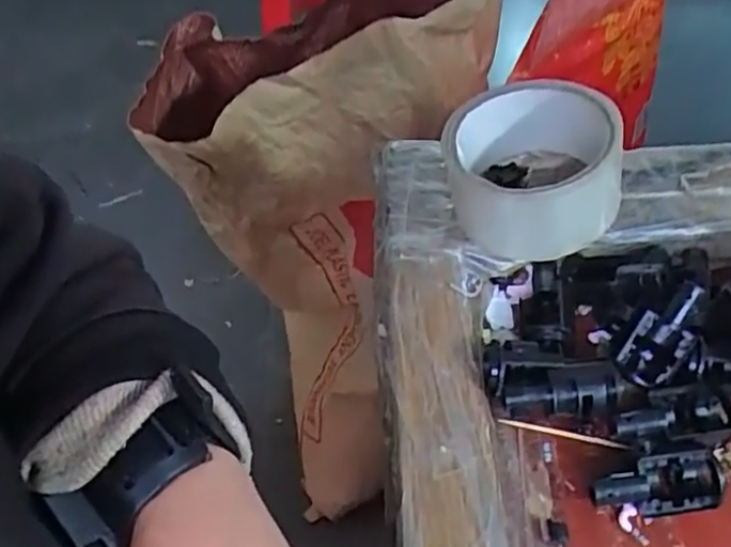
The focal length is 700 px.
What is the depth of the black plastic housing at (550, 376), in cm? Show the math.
Opposite edges: (485, 376), (613, 376)
True span ≈ 6.0 cm
Span in the image = 613 − 485 = 128 px
Depth = focal length × true span / span in the image = 700 × 6.0 / 128 = 32.8 cm
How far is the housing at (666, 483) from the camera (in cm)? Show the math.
Opposite edges: (592, 494), (723, 475)
True span ≈ 5.6 cm
Span in the image = √((723 − 592)² + (494 − 475)²) = 132 px
Depth = focal length × true span / span in the image = 700 × 5.6 / 132 = 29.7 cm
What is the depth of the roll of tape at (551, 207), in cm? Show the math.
Opposite edges: (441, 151), (623, 151)
True span ≈ 9.7 cm
Span in the image = 623 − 441 = 182 px
Depth = focal length × true span / span in the image = 700 × 9.7 / 182 = 37.3 cm
